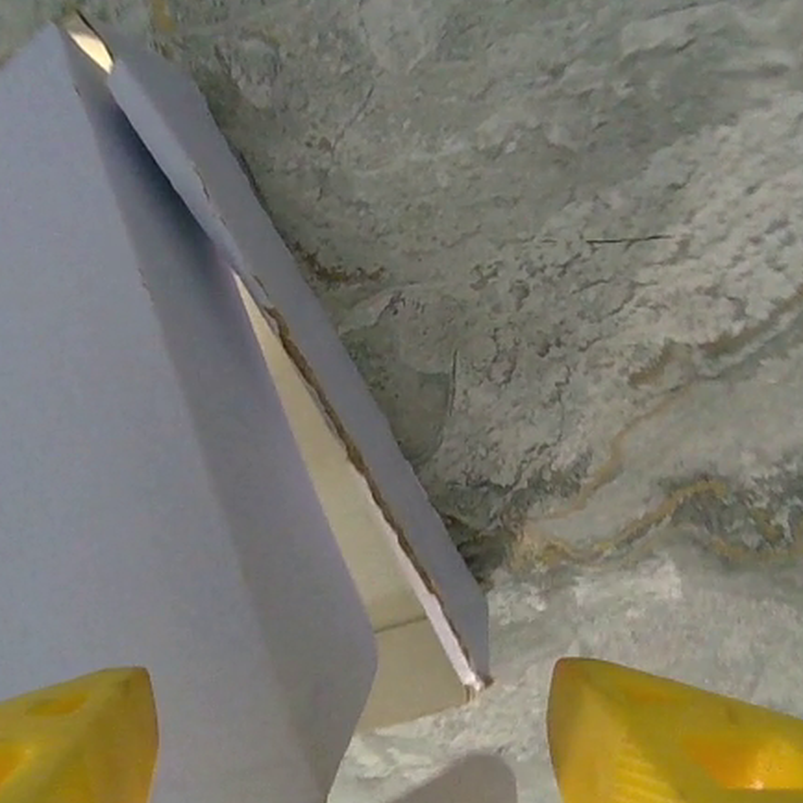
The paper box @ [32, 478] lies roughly 7.8 centimeters from the fingertips.
